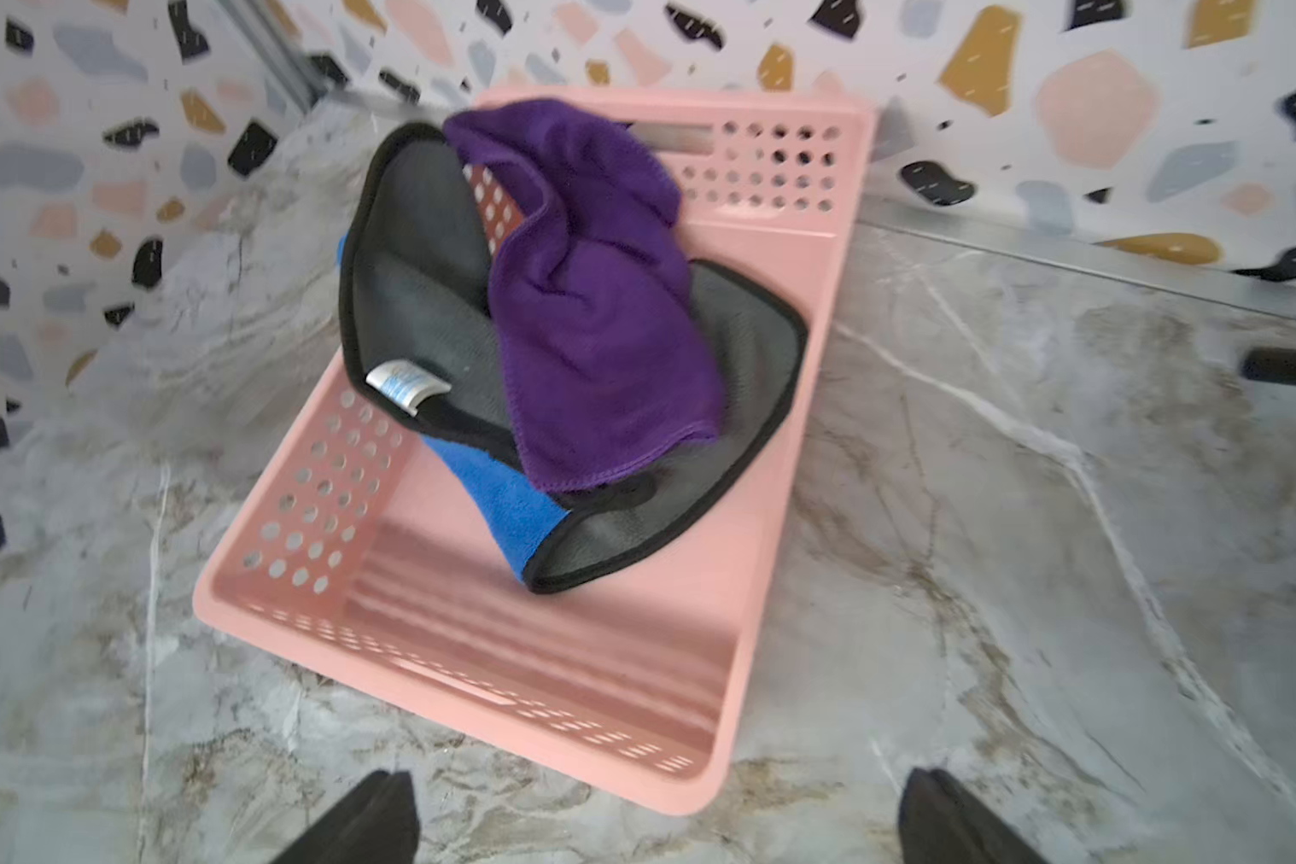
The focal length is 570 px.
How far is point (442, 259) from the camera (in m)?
0.338
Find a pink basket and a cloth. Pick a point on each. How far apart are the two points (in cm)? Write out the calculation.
Pink basket: at (358, 575), depth ~ 34.8 cm
Cloth: at (614, 387), depth ~ 32.3 cm
Offset in the image plane ~ 18.8 cm
Depth offset = 34.8 - 32.3 = 2.5 cm
Total distance = sqrt(offset in the image plane**2 + depth offset**2) = sqrt(18.8**2 + 2.5**2) = 19.0 cm
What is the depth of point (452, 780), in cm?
29.2
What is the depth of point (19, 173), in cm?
46.1
